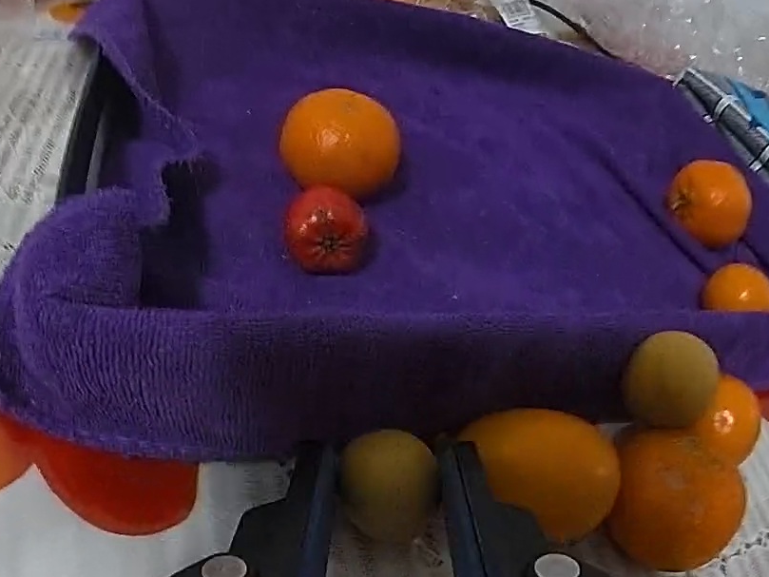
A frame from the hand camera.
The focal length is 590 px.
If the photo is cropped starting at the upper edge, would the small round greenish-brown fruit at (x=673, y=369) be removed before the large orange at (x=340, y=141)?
no

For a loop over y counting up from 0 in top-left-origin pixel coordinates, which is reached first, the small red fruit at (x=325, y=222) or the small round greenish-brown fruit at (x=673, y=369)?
the small red fruit

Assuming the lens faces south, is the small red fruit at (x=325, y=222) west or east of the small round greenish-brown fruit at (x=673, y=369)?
east

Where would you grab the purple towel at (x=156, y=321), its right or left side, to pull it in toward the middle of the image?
right

